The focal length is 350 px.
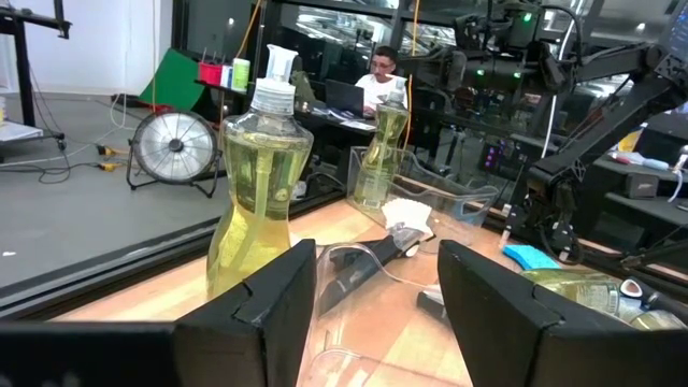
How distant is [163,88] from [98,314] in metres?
5.167

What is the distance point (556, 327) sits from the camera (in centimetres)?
5.7

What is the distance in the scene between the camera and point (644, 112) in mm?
612

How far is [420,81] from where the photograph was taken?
566 millimetres

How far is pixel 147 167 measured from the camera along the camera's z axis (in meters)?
2.698

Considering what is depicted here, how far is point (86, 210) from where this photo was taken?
2.216 m

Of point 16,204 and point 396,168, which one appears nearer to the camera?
point 396,168

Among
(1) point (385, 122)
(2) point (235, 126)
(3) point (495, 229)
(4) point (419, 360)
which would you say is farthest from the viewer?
(3) point (495, 229)

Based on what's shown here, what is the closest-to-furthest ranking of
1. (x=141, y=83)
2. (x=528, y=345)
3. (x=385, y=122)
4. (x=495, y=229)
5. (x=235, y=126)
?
(x=528, y=345) → (x=235, y=126) → (x=385, y=122) → (x=495, y=229) → (x=141, y=83)

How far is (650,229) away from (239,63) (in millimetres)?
2804

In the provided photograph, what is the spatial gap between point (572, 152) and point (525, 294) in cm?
69.8

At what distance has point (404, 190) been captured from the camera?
648 millimetres

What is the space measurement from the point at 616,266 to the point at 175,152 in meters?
2.855

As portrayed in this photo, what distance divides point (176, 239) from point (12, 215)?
234.2cm

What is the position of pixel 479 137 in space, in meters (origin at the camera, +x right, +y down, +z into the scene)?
(1.091, -0.490, 2.848)

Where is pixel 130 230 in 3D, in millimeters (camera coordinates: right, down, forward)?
(-1318, 206, 2103)

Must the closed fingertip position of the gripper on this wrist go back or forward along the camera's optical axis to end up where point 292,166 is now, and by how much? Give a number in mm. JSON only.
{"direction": "forward", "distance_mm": 136}

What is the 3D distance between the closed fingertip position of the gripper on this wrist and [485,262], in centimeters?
3.4

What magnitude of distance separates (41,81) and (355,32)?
393.7cm

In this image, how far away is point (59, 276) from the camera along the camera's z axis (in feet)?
1.039

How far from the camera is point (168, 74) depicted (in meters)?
4.642

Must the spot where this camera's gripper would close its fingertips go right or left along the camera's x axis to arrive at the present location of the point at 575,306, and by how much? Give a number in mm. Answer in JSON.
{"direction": "right", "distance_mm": 32}

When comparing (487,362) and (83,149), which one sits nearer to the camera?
(487,362)

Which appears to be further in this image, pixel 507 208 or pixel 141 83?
pixel 141 83

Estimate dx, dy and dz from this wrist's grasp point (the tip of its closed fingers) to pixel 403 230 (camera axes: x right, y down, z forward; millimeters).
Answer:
(68, 27, 369)

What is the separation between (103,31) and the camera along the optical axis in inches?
177.82

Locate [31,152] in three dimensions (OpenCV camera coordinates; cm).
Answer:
(-262.4, -37.2, 286.5)
